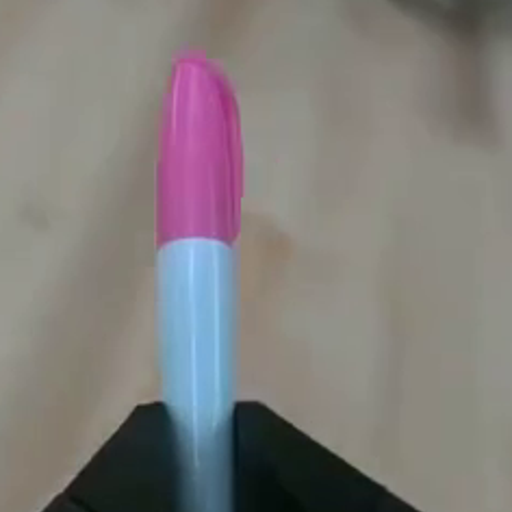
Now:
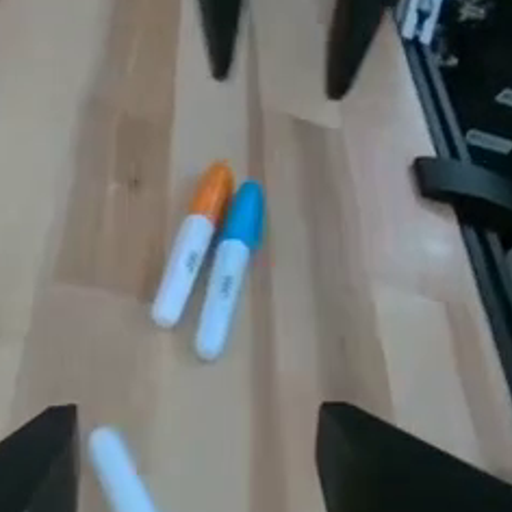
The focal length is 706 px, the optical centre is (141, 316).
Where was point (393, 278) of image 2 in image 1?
out of view
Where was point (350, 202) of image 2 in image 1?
out of view
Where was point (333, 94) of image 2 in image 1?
moved
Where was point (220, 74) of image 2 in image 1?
moved
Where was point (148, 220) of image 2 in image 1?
out of view
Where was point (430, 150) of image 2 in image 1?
out of view
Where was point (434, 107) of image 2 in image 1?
out of view
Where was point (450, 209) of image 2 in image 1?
out of view
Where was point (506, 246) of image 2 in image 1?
out of view
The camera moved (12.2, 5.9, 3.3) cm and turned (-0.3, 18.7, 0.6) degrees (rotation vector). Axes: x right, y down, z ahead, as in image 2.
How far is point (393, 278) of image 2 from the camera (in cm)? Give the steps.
In image 1: out of view, so can't triangulate
Depth by eye ≈ 29.2 cm
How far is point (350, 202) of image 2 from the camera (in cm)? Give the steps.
In image 1: out of view, so can't triangulate
Depth by eye ≈ 31.4 cm
